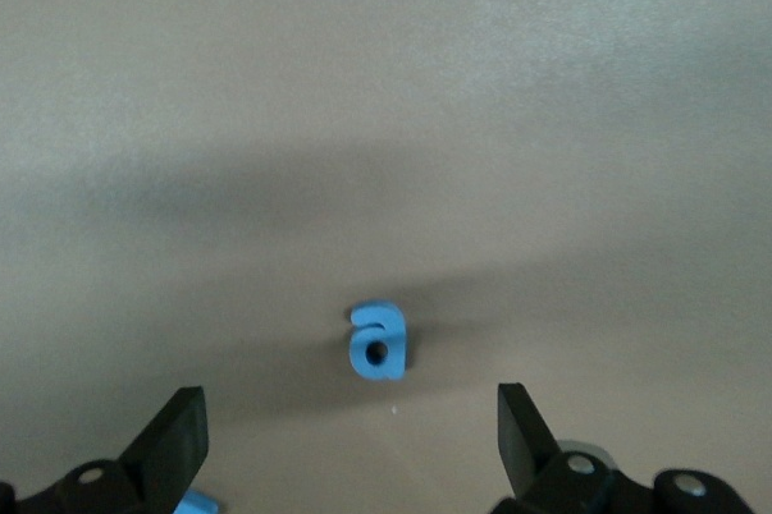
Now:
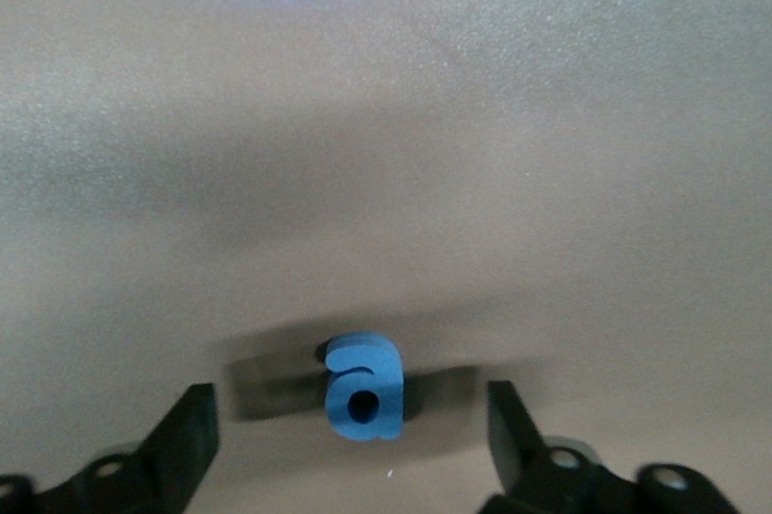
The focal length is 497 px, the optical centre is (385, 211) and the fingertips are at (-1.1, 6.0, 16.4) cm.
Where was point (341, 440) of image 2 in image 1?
[359, 378]
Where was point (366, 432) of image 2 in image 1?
[378, 373]
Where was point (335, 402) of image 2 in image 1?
[356, 350]
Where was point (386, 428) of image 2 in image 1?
[393, 370]
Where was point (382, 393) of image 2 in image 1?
[390, 343]
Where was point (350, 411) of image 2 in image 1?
[366, 356]
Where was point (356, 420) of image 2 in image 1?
[371, 363]
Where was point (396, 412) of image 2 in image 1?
[400, 358]
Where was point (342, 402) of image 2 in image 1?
[361, 349]
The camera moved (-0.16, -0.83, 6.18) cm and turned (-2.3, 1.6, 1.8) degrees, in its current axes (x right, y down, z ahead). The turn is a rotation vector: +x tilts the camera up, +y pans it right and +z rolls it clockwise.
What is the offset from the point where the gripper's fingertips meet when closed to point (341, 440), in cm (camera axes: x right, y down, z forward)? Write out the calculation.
Match in image 1: (359, 378)
Lens distortion: small
Without the rotation = (359, 378) rotated by (2.3, -1.6, -1.8) degrees = (350, 357)
Shift in y = 357 - 440 = -83 px
Pixels from centre = 357 - 211 = 146 px
Depth = (focal length * move down - pixels from centre * move ahead) / shift = (497 * (-0.83) - 146 * 6.18) / (-83) = (-412.51 - 902.28) / (-83) = -1314.79 / (-83) = 15.8 cm
Right of the camera = (x - centre x) * depth / focal length = (341 - 385) * 15.8 / 497 = -1.4 cm
Down from the camera = (y - centre y) * depth / focal length = (440 - 211) * 15.8 / 497 = 7.3 cm
From the fingertips = (right, down, depth) - fingertips = (-1.4, 7.3, 15.8) - (-1.1, 6.0, 16.4) = (-0.3, 1.3, -0.6) cm
Between the fingers? maybe
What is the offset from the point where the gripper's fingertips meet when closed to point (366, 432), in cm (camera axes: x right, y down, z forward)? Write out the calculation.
Match in image 1: (378, 373)
Lens distortion: small
Without the rotation = (378, 373) rotated by (2.3, -1.6, -1.8) degrees = (369, 352)
Shift in y = 352 - 432 = -80 px
Pixels from centre = 352 - 211 = 141 px
Depth = (focal length * move down - pixels from centre * move ahead) / shift = (497 * (-0.83) - 141 * 6.18) / (-80) = (-412.51 - 871.38) / (-80) = -1283.89 / (-80) = 16.0 cm
Right of the camera = (x - centre x) * depth / focal length = (366 - 385) * 16.0 / 497 = -0.6 cm
Down from the camera = (y - centre y) * depth / focal length = (432 - 211) * 16.0 / 497 = 7.1 cm
From the fingertips = (right, down, depth) - fingertips = (-0.6, 7.1, 16.0) - (-1.1, 6.0, 16.4) = (0.5, 1.1, -0.4) cm
Between the fingers? maybe
